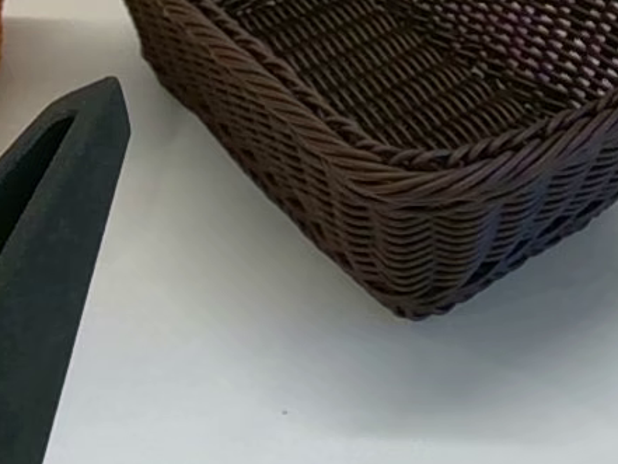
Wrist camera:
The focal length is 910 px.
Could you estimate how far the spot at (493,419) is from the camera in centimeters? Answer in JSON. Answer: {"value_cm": 31.0}
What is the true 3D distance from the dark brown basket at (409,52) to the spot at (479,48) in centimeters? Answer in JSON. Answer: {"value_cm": 3.7}
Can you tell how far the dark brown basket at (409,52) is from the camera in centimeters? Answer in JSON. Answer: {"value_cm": 46.3}
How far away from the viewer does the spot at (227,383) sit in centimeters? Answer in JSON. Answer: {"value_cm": 32.8}
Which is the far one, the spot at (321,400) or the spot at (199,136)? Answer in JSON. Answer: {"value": "spot at (199,136)"}
